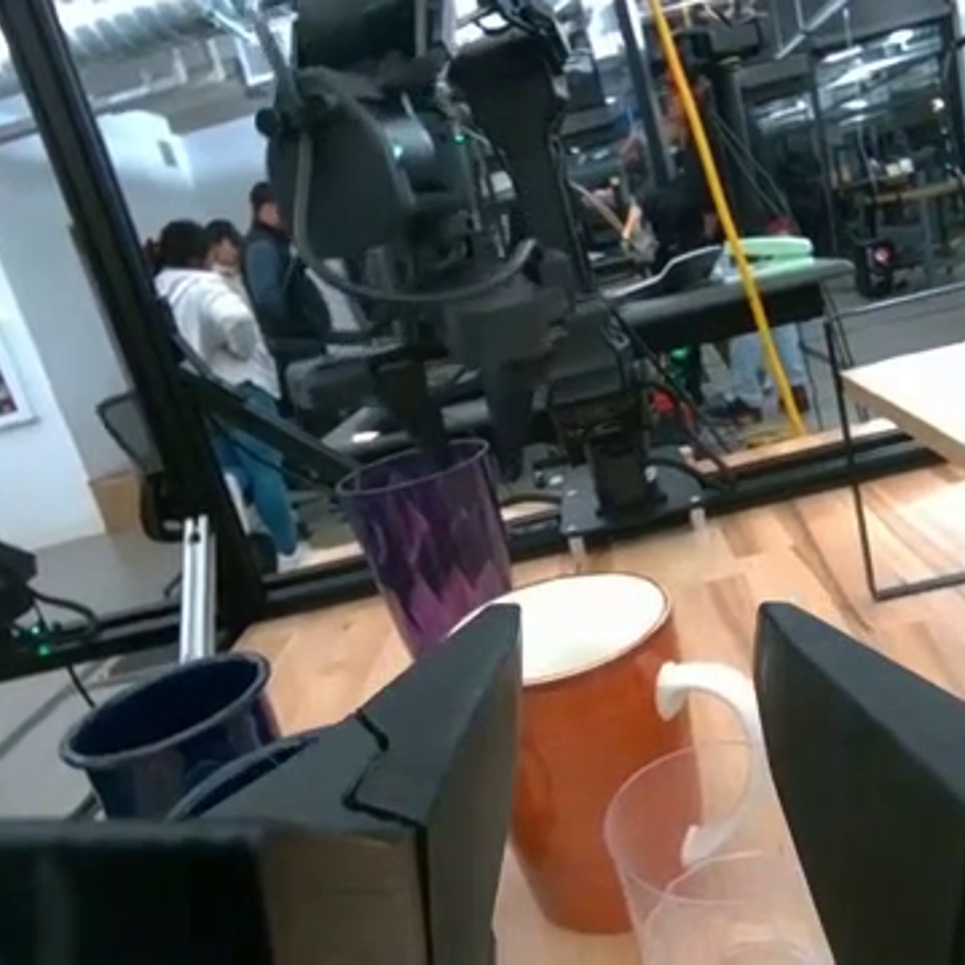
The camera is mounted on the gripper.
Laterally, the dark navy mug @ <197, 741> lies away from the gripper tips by 19 centimetres left.
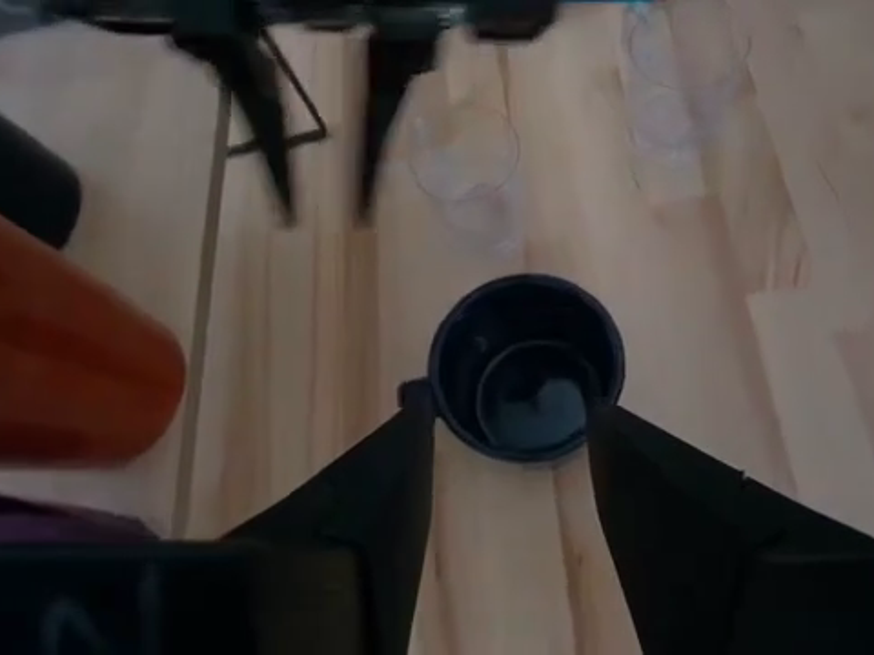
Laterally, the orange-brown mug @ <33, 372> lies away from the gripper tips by 15 centimetres left.
